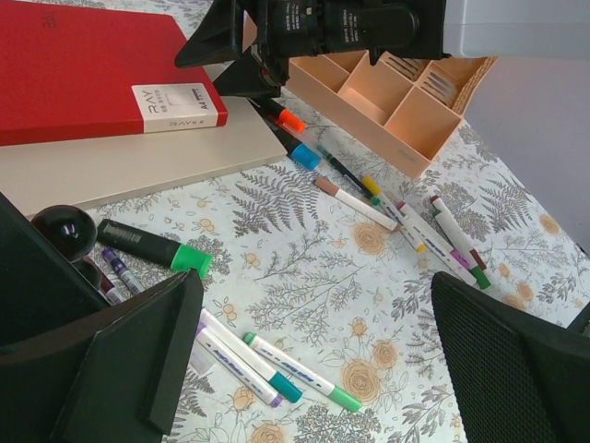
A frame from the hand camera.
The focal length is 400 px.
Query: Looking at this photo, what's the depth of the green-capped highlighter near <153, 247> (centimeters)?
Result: 37.1
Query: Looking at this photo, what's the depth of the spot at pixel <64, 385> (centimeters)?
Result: 7.2
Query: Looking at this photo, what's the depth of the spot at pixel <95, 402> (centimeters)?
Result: 8.1
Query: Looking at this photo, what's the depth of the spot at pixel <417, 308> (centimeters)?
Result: 45.0
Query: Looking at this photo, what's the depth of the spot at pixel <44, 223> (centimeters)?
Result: 19.7
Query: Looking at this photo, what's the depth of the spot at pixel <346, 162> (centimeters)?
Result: 54.6
